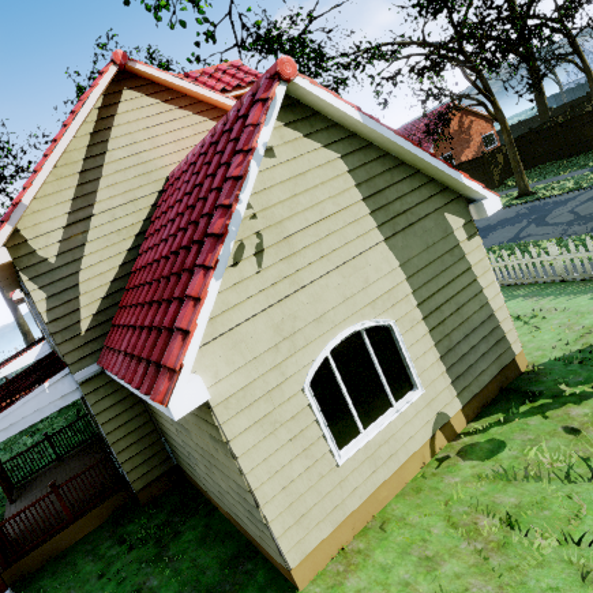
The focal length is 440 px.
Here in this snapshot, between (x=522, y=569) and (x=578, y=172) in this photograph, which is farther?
(x=578, y=172)

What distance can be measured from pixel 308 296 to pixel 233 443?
7.43 feet

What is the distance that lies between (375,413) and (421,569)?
203 cm

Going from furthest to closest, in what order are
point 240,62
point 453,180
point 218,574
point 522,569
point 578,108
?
point 578,108
point 240,62
point 453,180
point 218,574
point 522,569

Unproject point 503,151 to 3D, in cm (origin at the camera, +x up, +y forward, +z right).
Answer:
(978, 3042, 1366)

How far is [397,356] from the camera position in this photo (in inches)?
288

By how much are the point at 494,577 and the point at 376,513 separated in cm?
185

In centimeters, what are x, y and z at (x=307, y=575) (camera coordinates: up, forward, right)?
(-379, 617, 11)

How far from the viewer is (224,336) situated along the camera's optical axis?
566 centimetres

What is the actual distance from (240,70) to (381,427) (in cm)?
1088

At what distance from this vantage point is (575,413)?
7318 millimetres

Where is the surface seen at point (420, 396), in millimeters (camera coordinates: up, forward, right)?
(-1605, 7480, 1980)

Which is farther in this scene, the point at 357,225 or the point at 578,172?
the point at 578,172

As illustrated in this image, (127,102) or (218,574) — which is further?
(127,102)

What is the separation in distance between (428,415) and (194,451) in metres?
4.06

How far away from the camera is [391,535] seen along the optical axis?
6.41 m

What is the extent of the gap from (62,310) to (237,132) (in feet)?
18.5

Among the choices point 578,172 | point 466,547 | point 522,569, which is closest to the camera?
point 522,569

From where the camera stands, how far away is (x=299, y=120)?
6.48 metres

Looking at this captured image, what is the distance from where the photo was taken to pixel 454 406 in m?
7.89

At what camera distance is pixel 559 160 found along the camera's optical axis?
2896 cm

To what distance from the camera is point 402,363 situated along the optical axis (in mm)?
7381

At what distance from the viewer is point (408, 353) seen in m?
7.35
